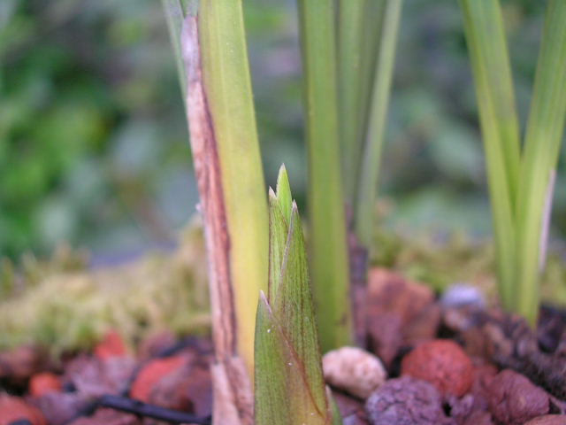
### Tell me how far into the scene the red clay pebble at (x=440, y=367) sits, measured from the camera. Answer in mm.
Approx. 162 millimetres

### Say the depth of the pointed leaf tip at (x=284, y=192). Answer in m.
Approx. 0.130 metres

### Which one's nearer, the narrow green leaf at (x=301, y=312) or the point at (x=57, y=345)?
The narrow green leaf at (x=301, y=312)

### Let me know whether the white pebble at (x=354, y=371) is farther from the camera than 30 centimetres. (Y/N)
N

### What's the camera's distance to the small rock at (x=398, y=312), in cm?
Approx. 19.7 centimetres

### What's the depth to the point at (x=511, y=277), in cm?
Approx. 17.6 centimetres

